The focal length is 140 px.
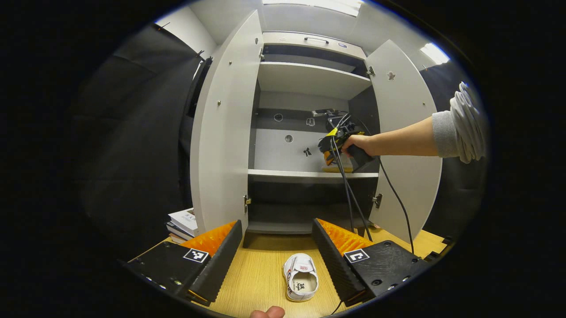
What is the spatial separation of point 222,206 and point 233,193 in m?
0.061

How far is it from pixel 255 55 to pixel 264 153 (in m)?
0.474

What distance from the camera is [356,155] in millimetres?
337

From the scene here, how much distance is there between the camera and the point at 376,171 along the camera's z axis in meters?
0.426

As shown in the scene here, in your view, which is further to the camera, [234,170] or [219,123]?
[234,170]

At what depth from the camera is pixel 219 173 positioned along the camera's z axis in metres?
0.209

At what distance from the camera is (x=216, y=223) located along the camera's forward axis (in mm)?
183

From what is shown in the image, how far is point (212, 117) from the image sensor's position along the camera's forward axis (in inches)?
6.64

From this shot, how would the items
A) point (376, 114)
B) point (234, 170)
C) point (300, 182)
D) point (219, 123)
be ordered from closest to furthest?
1. point (219, 123)
2. point (234, 170)
3. point (376, 114)
4. point (300, 182)

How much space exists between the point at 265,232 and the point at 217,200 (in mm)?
244

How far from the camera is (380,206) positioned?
0.369 metres

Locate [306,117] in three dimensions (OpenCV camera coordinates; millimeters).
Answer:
(123, -239, 641)

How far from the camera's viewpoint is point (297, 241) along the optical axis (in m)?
0.462

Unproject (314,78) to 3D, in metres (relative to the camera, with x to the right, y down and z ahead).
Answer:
(0.143, -0.393, 0.486)

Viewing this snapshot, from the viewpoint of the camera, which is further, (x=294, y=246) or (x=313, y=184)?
(x=313, y=184)

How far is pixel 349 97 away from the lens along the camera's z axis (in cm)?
59.7

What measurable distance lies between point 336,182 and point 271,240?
418 millimetres

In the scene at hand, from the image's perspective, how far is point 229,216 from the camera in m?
0.244

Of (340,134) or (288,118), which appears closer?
(340,134)

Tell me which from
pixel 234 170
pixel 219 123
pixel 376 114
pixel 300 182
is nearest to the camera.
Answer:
pixel 219 123

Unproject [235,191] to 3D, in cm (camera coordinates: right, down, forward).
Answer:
(-9.8, 7.7, 29.5)

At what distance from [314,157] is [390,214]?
0.446 meters

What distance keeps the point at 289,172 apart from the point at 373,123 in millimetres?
402
